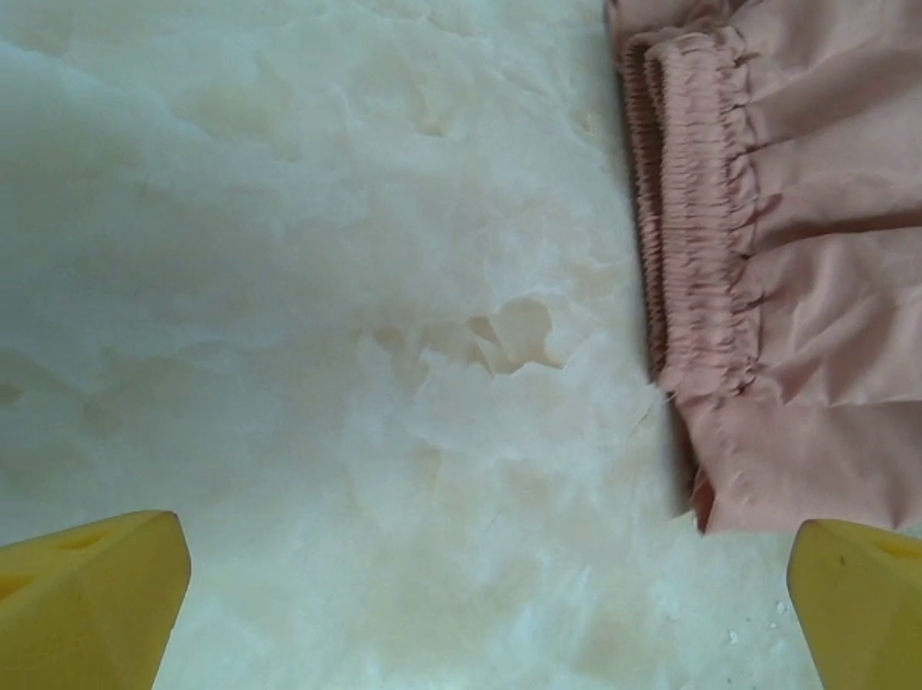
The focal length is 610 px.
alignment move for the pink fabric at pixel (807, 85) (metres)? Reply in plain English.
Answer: You point straight at the pink fabric at pixel (807, 85) after moving 0.139 meters right and 0.051 meters up.
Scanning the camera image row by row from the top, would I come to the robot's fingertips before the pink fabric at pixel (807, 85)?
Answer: No.
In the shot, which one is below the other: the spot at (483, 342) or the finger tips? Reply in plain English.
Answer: In the shot, the finger tips are below the spot at (483, 342).
